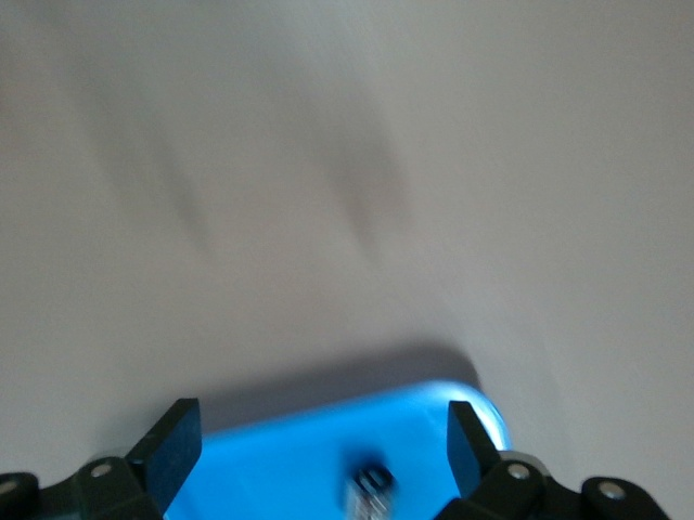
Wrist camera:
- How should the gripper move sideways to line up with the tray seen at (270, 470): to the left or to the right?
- Left.
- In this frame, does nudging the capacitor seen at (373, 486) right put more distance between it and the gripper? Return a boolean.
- True
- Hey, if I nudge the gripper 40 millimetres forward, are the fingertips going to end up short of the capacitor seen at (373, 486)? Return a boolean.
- True
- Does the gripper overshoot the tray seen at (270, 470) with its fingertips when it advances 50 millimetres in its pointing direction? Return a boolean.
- False
